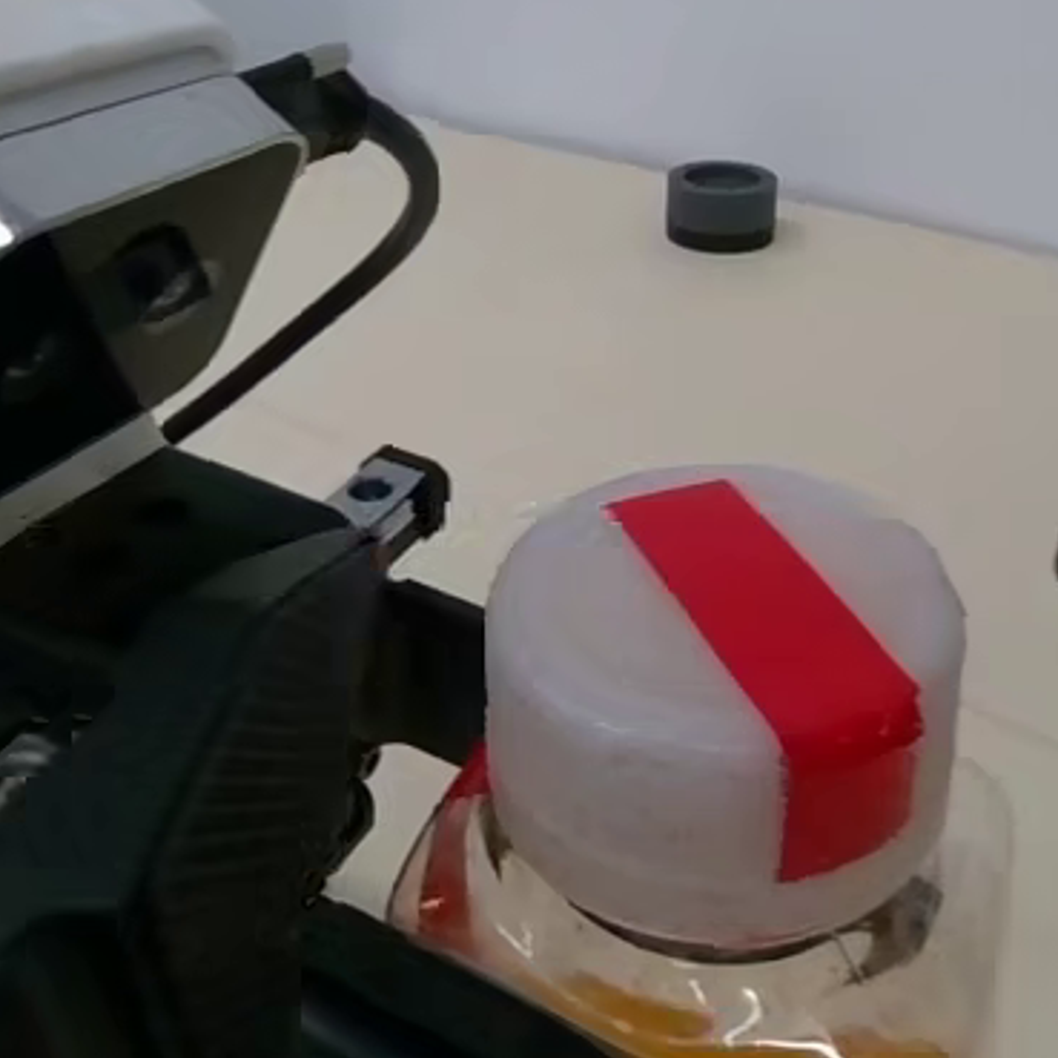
**Question:** What's the minimum gripper opening that fits around the cap located at 726,643, in metres? Format: JSON
**Answer:** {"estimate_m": 0.038}

**Question:** Distance between the bottle located at 715,844 and the cap located at 726,643 please
In metres, please. Format: JSON
**Answer:** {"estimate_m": 0.015}

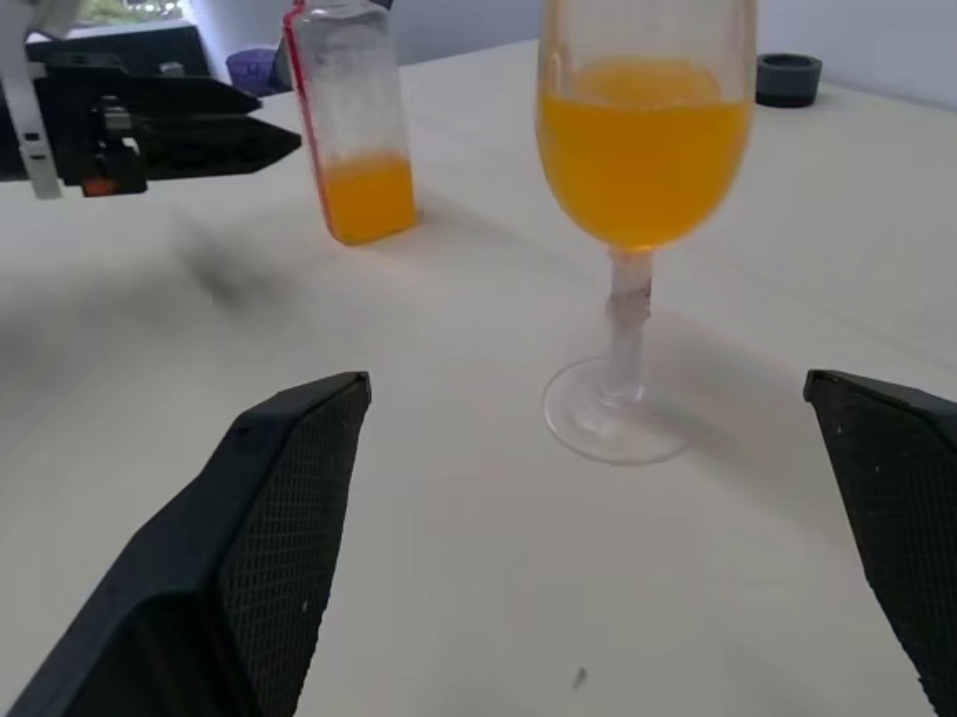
**Question:** What's the minimum gripper opening that fits around the drink located at 639,143, in metres? Format: JSON
**Answer:** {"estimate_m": 0.063}

**Question:** Distance between the drink located at 639,143 and the bottle located at 340,43 please
In metres, please. Format: JSON
**Answer:** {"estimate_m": 0.220}

